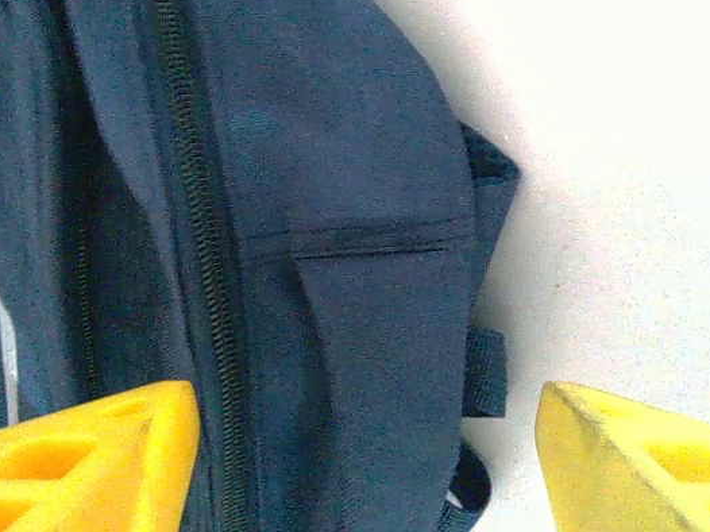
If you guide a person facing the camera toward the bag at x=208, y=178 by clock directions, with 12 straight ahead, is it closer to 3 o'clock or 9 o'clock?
3 o'clock
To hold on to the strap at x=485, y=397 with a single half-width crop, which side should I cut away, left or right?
left
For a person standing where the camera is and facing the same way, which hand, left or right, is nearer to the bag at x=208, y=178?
left
